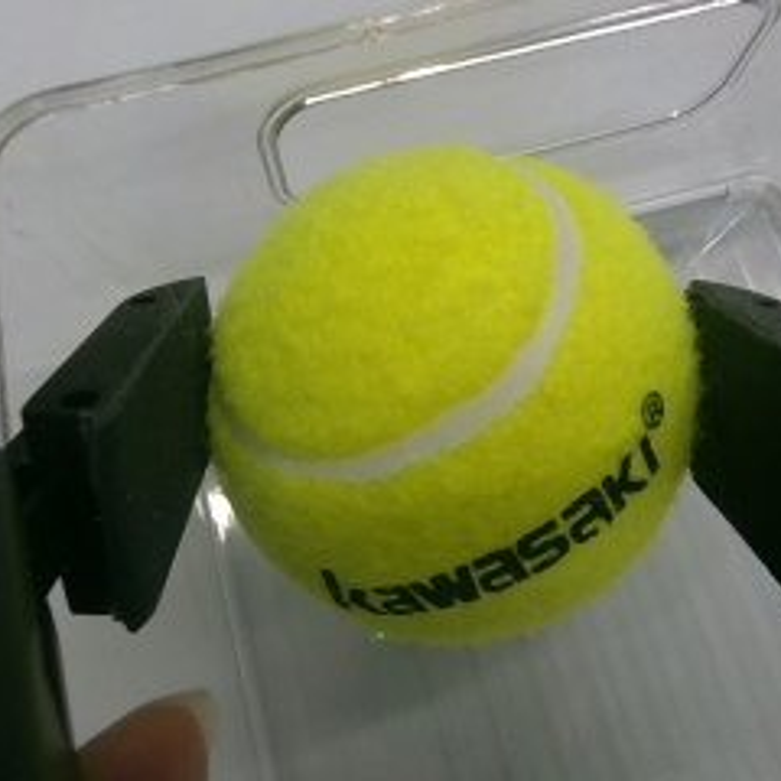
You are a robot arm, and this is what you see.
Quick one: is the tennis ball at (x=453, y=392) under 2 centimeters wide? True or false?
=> false
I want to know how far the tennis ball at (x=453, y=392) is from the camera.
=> Approximately 2.5 inches.
